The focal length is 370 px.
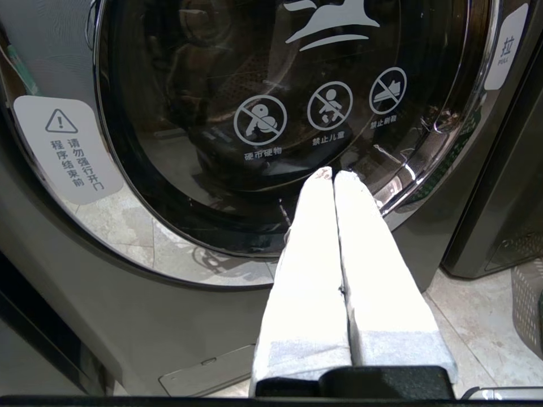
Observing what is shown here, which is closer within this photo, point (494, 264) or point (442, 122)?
point (442, 122)

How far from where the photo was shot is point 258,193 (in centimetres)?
43.0

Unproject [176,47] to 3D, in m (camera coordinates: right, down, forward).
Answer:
(-0.075, -0.124, 0.302)

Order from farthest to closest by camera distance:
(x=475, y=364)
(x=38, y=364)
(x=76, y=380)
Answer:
(x=475, y=364) → (x=76, y=380) → (x=38, y=364)

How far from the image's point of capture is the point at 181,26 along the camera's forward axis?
0.293 metres

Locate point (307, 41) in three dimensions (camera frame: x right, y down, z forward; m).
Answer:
(0.033, -0.147, 0.335)

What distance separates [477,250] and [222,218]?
63.7 centimetres

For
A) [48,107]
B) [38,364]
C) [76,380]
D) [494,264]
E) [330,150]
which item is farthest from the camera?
[494,264]

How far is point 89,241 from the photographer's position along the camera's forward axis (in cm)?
38.2

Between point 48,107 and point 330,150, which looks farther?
point 330,150

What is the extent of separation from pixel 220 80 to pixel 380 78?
0.174m

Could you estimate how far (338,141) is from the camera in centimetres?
42.0

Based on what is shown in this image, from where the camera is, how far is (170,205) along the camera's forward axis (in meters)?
0.384

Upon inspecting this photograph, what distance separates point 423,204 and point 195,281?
37.3cm

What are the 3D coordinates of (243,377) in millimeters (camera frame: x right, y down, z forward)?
(-54, 340, 723)

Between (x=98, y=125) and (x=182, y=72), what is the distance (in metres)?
0.080

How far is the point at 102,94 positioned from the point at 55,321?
1.371 feet

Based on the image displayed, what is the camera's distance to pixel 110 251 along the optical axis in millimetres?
398

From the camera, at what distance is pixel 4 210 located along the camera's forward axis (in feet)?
1.105

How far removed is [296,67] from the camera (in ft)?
1.136

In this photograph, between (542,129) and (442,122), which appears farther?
(542,129)

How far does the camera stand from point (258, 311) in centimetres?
57.7

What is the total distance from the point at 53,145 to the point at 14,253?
14.8 cm
